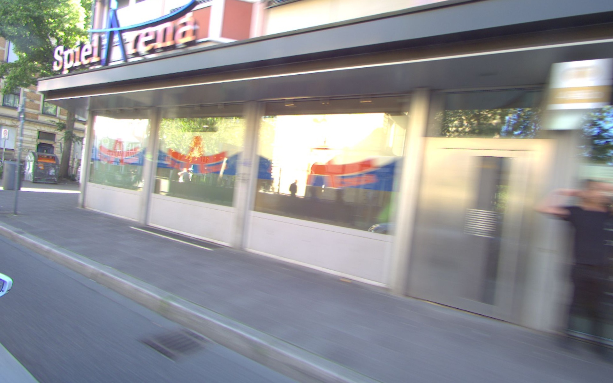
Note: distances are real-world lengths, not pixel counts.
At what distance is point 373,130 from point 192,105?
4455mm

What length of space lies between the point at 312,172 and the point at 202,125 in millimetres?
5388

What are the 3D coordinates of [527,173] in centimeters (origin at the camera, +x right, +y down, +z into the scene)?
(276, -32, 397)

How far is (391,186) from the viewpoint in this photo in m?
4.96

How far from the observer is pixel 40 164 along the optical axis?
18698 mm

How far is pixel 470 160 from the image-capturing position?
4279mm

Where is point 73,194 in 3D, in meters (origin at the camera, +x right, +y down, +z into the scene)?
(-10.78, -0.24, 14.51)

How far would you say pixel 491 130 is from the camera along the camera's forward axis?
4.30 m

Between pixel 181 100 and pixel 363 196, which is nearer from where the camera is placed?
pixel 363 196

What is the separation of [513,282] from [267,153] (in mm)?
4499

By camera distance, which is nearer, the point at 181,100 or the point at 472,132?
the point at 472,132

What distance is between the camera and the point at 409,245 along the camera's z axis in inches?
183

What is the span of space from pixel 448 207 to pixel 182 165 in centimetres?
590

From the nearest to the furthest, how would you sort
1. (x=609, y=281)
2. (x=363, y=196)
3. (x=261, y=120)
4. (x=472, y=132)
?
(x=609, y=281) < (x=472, y=132) < (x=363, y=196) < (x=261, y=120)

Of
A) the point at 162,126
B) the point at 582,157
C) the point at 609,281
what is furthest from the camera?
the point at 162,126

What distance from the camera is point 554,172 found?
3.85 meters

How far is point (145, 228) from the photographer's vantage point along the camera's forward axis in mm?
7719

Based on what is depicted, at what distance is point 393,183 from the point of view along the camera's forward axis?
491 centimetres

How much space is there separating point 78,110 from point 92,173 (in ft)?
6.43

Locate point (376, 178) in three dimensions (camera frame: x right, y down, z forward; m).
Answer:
(1.10, -0.33, 5.10)

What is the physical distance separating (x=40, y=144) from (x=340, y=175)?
121ft

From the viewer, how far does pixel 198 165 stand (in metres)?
7.29

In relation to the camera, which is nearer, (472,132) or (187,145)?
(472,132)
